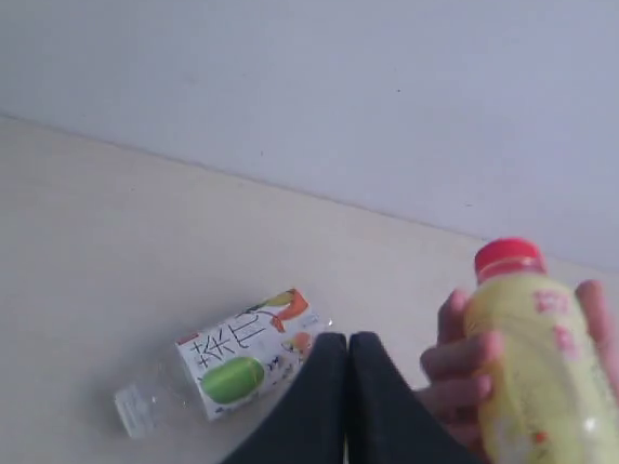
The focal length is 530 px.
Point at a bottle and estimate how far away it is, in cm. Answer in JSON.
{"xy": [220, 368], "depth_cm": 42.1}
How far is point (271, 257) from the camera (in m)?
0.59
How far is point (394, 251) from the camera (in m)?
0.59
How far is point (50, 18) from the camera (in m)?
0.59
